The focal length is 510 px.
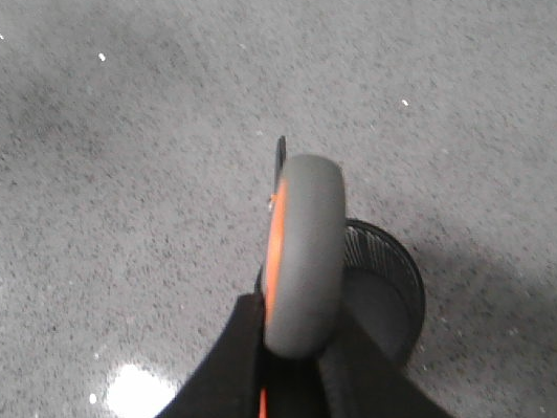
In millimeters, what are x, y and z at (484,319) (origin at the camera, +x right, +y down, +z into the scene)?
(133, 71, 334)

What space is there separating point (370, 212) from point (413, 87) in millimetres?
113

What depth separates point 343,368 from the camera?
82mm

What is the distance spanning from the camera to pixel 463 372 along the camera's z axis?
32.6 cm

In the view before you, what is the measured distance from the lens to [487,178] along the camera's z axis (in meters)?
0.368

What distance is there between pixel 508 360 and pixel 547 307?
43 mm

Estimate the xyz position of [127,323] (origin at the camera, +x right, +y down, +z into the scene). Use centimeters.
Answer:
(-11.2, 8.4, 38.8)

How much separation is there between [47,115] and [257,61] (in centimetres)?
20.3

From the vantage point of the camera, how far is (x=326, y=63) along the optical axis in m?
0.437

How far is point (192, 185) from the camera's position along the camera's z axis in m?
0.420

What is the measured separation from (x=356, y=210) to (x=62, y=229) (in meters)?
0.243

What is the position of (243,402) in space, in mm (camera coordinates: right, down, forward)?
(-5, 27, 73)

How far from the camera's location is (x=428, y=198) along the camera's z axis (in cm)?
37.3

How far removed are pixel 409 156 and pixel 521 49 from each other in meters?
0.127

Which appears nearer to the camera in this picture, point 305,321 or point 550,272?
point 305,321

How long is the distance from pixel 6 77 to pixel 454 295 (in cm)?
46.3

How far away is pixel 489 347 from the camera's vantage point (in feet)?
1.075

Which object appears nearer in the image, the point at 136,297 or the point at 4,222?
the point at 136,297

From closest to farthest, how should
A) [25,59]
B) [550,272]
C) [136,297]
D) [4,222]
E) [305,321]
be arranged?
1. [305,321]
2. [550,272]
3. [136,297]
4. [4,222]
5. [25,59]

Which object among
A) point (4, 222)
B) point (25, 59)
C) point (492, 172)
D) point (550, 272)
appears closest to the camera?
point (550, 272)

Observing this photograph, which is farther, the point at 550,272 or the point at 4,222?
the point at 4,222

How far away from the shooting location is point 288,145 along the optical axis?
0.414m

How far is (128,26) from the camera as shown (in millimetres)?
505
